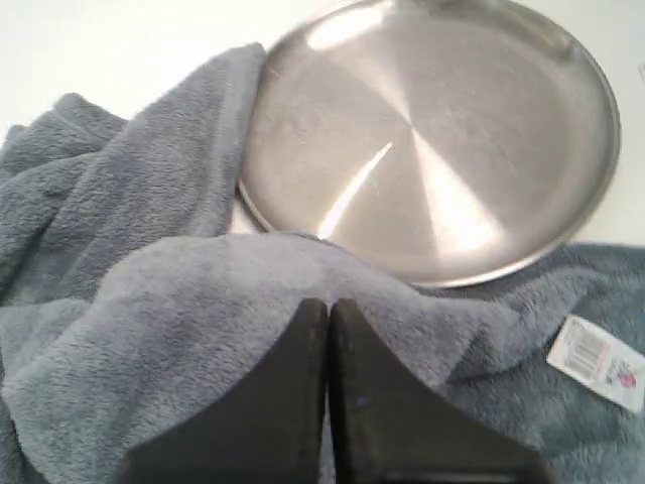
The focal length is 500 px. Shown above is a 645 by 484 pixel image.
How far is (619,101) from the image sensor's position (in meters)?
0.354

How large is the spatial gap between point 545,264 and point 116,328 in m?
0.225

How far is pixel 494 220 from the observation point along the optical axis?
1.030 ft

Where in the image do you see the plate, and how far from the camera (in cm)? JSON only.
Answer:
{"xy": [433, 141], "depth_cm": 35.4}

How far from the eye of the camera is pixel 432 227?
317 millimetres

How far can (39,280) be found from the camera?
31.2 centimetres

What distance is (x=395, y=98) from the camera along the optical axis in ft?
1.243

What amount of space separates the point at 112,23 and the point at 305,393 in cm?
50.7

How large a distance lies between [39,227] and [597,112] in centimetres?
37.0

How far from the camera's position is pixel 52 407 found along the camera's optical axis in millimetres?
192

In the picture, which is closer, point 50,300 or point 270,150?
point 50,300

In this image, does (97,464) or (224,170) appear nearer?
(97,464)

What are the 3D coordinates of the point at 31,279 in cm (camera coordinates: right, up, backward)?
(-18.2, -3.6, -31.5)

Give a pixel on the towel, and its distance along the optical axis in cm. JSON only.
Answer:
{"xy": [152, 202], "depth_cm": 32.1}

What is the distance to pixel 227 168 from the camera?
33.9cm

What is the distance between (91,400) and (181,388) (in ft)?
0.110

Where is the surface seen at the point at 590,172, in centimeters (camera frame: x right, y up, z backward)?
(16.8, 3.1, -31.4)

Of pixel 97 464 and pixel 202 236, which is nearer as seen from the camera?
pixel 97 464

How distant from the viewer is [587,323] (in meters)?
0.259
